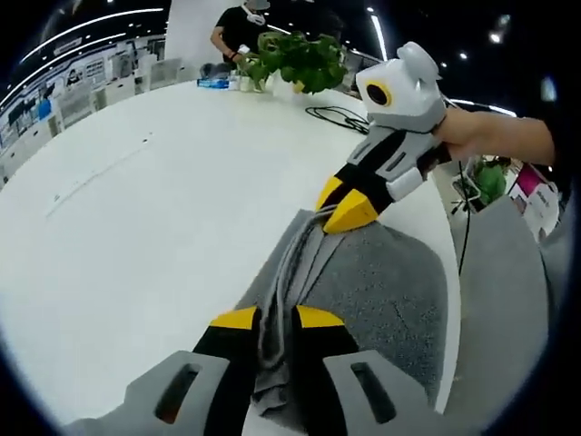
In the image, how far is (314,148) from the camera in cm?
34.9

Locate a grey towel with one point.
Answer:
(381, 282)

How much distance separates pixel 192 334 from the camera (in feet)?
0.356

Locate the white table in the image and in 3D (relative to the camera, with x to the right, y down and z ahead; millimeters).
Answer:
(155, 209), at (-143, -12, 176)

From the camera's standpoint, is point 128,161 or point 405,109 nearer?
point 405,109

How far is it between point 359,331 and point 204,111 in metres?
0.524

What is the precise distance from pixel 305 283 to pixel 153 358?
13.0 cm

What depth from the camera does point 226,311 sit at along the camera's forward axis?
12.7 cm

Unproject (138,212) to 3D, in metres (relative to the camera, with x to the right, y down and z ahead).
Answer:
(-0.164, -0.009, 0.167)

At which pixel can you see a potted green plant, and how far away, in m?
(294,59), 0.451 m

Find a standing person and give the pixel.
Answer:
(238, 27)

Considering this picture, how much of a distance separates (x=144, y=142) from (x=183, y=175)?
161mm

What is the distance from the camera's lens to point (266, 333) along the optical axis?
101 millimetres

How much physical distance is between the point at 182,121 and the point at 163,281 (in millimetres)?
365

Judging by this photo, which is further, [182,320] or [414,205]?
[414,205]

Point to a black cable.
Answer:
(341, 116)

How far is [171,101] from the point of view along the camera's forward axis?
44.9 centimetres

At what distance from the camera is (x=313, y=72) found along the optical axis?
18.49 inches

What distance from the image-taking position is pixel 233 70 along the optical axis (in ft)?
1.842

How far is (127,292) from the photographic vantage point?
0.367ft

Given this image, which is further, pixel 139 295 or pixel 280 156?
pixel 280 156

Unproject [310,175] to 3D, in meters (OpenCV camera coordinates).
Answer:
(0.037, -0.066, 0.278)
